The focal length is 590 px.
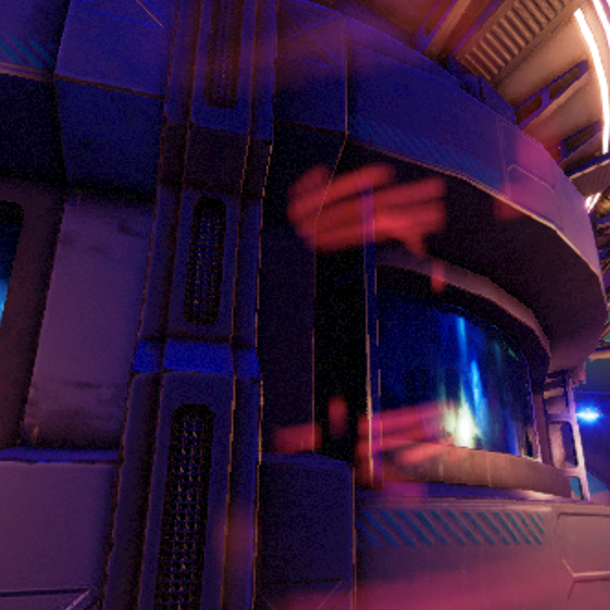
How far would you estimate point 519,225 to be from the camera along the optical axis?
347 cm

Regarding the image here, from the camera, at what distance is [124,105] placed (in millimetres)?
2650

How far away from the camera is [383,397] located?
3.35 metres

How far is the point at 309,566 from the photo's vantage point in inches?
76.5

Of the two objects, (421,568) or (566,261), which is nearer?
(421,568)

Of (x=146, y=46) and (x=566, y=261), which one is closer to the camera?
(x=146, y=46)

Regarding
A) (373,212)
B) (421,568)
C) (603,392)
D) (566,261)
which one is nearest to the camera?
(421,568)

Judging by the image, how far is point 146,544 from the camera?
5.69 ft

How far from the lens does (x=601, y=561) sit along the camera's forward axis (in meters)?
2.65

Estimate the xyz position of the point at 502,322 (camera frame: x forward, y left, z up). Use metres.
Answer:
(4.11, -1.45, -0.13)

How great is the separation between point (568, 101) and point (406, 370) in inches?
113

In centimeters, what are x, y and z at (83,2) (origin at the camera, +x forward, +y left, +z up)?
(274, 90, 127)

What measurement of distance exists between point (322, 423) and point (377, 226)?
1.19 m

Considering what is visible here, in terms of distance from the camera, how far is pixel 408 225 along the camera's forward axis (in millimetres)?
3375

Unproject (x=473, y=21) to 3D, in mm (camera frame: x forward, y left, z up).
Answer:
(3989, -1169, 1929)

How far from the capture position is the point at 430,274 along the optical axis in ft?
11.6

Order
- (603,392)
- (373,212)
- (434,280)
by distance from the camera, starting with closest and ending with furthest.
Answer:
(373,212)
(434,280)
(603,392)

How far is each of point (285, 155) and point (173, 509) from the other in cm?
169

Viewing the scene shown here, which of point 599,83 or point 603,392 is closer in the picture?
point 599,83

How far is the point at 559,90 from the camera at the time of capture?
15.0ft

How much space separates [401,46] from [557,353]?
316 centimetres

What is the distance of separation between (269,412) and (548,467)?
2.15 metres

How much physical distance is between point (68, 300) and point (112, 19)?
122cm
